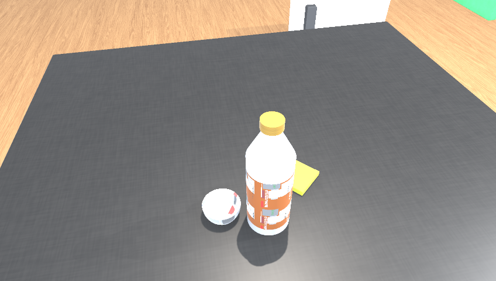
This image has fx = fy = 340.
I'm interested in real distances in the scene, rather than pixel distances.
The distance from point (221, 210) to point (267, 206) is 10.7 cm.
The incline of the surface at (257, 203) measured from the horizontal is 90 degrees.
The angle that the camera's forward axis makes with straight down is 47 degrees.
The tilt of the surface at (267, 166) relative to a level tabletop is 63 degrees.
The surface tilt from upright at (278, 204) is 0 degrees.
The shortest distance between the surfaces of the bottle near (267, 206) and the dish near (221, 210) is 1.0 cm.
